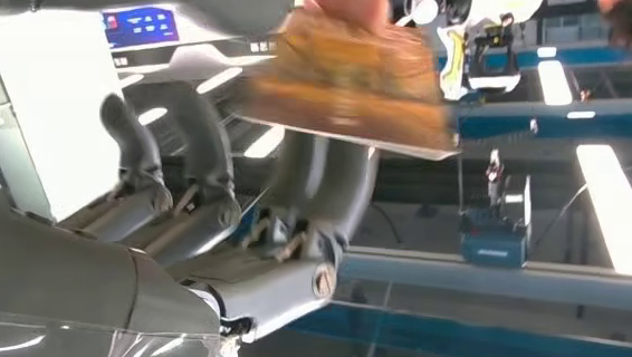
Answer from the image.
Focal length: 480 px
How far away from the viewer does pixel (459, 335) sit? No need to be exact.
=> Roughly 2.0 metres.
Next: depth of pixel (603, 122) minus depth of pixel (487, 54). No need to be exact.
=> Roughly 2.0 metres farther from the camera.
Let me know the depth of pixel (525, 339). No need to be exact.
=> Looks like 1.9 metres.
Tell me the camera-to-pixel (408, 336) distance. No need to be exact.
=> That's 2.1 metres.
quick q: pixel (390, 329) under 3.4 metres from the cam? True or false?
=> true
